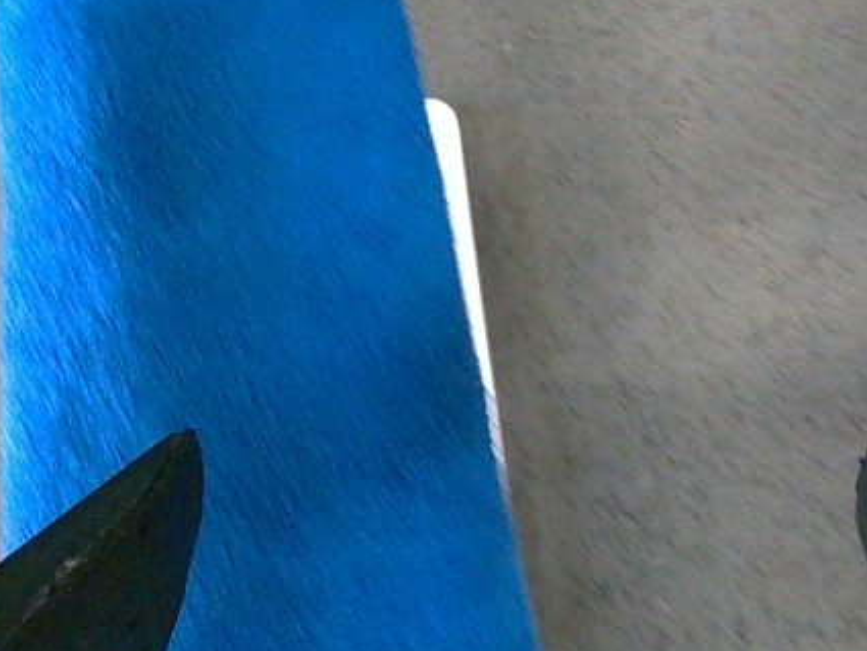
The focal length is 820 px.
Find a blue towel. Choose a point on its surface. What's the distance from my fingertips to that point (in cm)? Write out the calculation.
Where the fingertips would meet: pixel (517, 467), depth ≈ 10.2 cm
Blue towel: pixel (231, 264), depth ≈ 16.7 cm
Forward = object depth - fingertip depth = 16.7 - 10.2 = 6.5 cm
Right of the fingertips ≈ -5.3 cm
Down from the fingertips ≈ -2.8 cm
Straight-line distance = √(forward² + right² + down²) = √(6.5² + (-5.3)² + (-2.8)²) = 8.8 cm
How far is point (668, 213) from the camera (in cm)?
32.7
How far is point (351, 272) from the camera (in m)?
0.17
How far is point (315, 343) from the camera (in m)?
0.16
